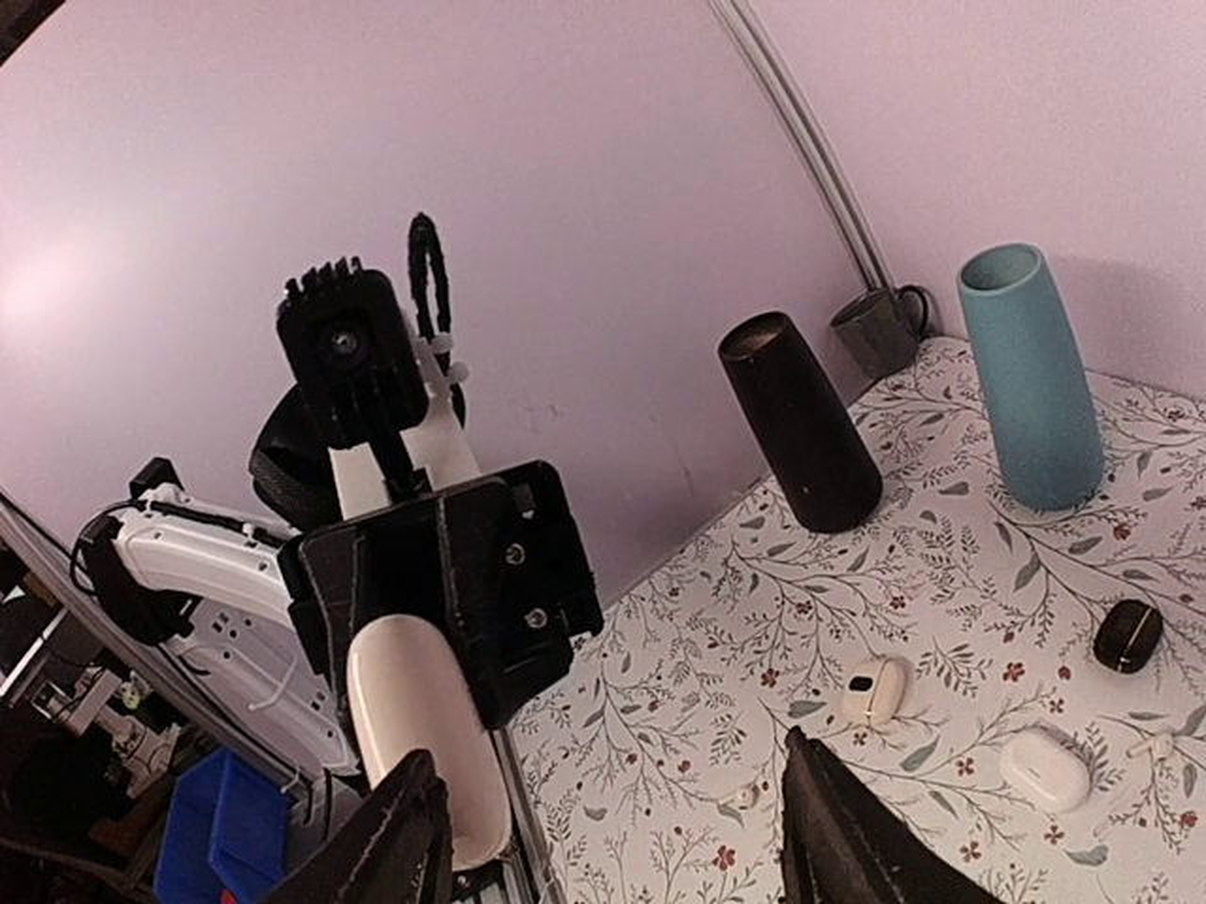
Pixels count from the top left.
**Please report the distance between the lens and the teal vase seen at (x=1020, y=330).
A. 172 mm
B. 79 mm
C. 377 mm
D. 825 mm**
C

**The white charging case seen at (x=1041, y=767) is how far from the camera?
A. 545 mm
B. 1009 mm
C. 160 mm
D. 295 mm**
D

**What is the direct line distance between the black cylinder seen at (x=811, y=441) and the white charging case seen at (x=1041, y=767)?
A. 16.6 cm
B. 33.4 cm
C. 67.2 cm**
B

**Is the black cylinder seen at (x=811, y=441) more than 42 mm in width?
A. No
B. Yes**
B

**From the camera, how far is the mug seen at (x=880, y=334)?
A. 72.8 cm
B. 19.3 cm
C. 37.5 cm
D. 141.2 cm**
A

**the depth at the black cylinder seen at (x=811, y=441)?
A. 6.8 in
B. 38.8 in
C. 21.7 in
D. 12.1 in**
C

